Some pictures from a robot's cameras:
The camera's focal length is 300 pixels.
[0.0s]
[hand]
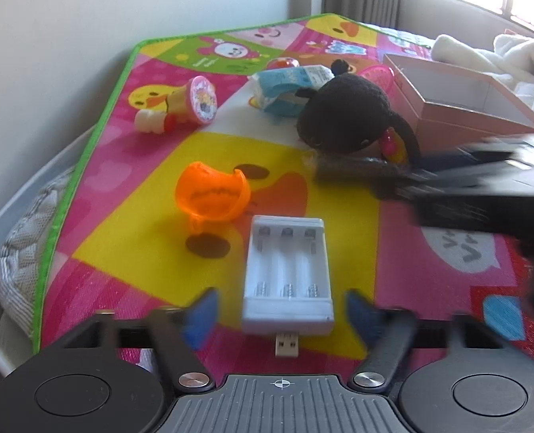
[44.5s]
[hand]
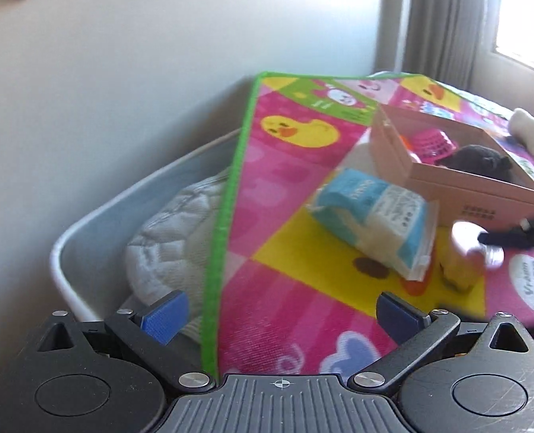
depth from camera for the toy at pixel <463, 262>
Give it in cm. 20
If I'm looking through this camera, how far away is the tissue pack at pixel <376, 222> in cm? 23
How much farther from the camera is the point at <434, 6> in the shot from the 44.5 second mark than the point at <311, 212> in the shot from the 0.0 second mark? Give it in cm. 109
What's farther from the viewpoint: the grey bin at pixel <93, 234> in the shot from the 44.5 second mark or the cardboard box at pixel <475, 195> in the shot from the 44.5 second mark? grey bin
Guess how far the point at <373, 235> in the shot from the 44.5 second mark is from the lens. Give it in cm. 23
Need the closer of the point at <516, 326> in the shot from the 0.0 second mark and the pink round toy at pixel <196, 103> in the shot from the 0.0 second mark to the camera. point at <516, 326> in the shot from the 0.0 second mark
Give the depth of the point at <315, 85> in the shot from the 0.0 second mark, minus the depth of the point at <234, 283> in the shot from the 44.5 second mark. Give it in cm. 8
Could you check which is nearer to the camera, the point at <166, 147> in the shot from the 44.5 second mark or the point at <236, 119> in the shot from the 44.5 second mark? point at <166, 147> in the shot from the 44.5 second mark
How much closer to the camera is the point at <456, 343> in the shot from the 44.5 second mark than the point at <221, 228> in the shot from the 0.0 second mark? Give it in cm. 13
